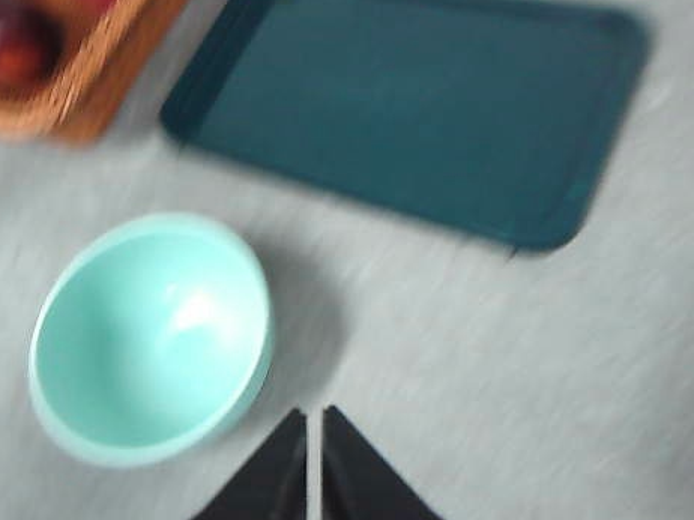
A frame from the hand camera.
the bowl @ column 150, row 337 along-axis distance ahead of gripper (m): 0.234
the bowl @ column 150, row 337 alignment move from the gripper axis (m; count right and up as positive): -0.090, -0.101
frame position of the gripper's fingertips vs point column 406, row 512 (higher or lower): higher
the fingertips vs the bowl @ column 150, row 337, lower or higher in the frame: lower
